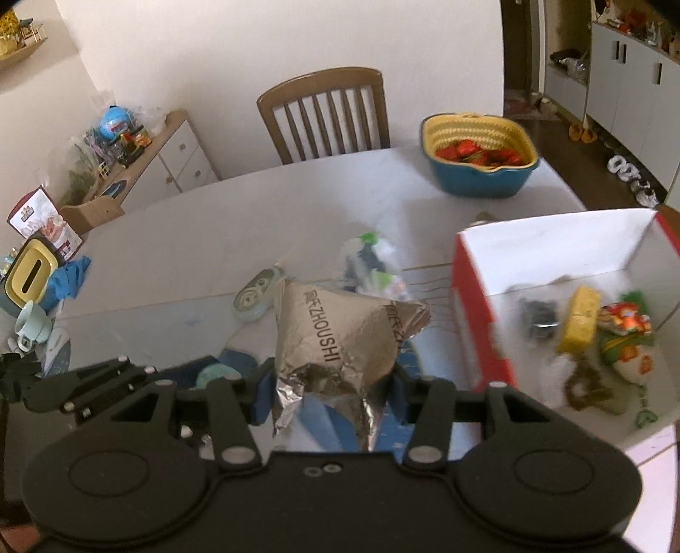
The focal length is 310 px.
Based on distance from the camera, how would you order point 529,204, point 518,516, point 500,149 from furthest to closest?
1. point 500,149
2. point 529,204
3. point 518,516

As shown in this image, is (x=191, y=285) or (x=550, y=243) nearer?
(x=550, y=243)

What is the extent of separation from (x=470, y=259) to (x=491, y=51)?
47.25 inches

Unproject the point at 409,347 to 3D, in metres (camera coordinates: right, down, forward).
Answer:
(0.081, 0.060, 0.326)

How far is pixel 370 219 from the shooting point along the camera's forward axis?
0.453 meters

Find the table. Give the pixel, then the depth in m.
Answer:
(179, 238), 0.548 m

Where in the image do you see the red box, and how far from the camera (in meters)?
[480, 336], 0.237 meters

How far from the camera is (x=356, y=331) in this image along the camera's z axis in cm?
12.0

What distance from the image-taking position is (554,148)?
165.8 cm

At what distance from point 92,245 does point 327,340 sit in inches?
33.23

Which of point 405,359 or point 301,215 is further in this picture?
point 301,215

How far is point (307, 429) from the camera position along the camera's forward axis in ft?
0.975

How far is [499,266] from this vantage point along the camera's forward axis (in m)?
0.294

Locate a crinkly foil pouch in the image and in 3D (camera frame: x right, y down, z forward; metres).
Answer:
(344, 336), at (0.004, 0.017, 0.118)

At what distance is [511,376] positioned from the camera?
178mm

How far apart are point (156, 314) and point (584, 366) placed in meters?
0.565

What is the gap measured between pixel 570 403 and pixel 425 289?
0.691ft

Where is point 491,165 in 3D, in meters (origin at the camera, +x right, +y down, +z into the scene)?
(0.240, -0.191, 0.412)

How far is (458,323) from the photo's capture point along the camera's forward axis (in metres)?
0.312

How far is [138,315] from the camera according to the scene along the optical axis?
1.488 ft
